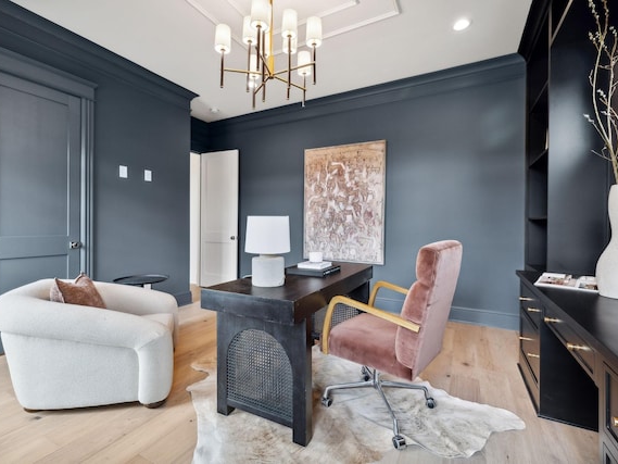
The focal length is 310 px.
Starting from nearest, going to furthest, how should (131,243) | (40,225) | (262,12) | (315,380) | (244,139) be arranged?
(262,12)
(315,380)
(40,225)
(131,243)
(244,139)

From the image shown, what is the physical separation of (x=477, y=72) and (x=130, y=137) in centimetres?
373

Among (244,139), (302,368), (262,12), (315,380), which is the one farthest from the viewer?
(244,139)

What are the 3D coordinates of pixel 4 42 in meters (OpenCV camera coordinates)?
(-2.37, -1.47, 2.29)

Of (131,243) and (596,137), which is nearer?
(596,137)

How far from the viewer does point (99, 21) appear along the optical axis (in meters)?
2.45

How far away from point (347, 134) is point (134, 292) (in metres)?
3.01

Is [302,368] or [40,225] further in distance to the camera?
[40,225]

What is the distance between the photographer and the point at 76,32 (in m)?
2.60

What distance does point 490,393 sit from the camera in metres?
1.99

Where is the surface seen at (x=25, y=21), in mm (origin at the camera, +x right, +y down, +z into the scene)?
(-2269, -1684, 2354)

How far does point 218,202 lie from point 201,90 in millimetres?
1665

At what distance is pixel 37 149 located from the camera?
249 centimetres

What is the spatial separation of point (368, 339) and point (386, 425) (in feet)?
1.50

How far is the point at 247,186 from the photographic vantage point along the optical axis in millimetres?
4688

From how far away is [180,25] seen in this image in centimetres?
251

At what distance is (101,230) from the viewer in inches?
116

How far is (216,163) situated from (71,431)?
12.9ft

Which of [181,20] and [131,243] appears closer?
[181,20]

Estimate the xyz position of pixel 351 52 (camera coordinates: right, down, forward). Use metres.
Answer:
(0.40, -1.73, 2.97)

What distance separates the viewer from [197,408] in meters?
1.75

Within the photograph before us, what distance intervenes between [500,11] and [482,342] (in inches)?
108

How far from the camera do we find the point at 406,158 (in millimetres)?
3621
